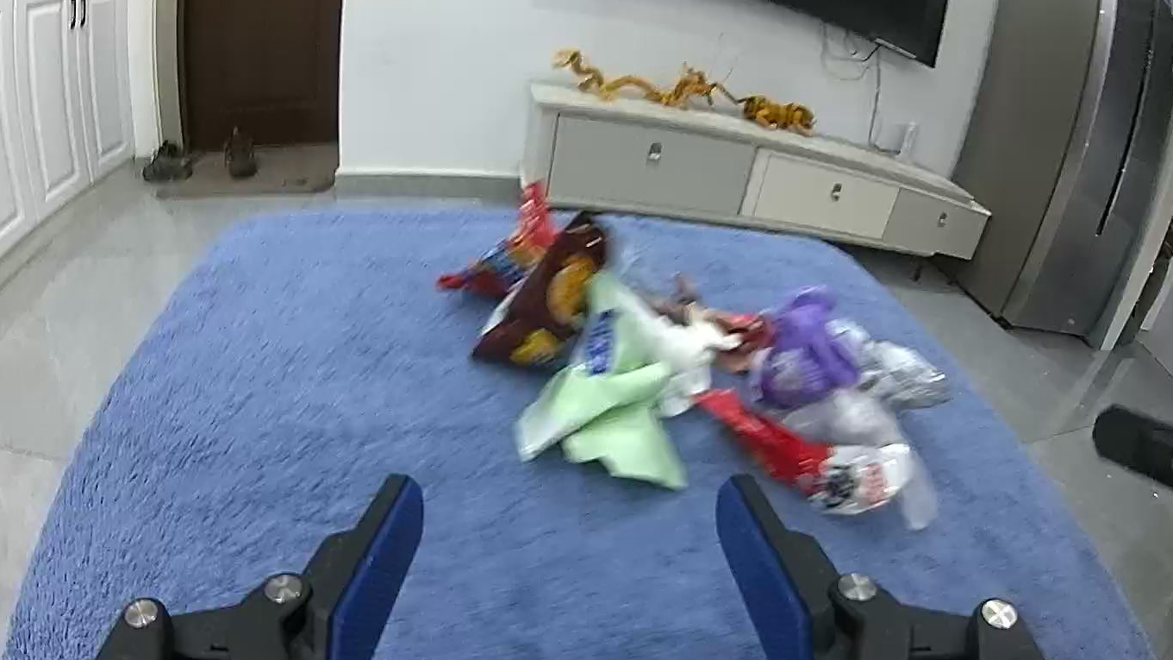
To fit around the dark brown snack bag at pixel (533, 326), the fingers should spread 35 millimetres.
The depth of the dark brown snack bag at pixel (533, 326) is 248 millimetres.
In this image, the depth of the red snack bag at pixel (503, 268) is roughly 298 millimetres.
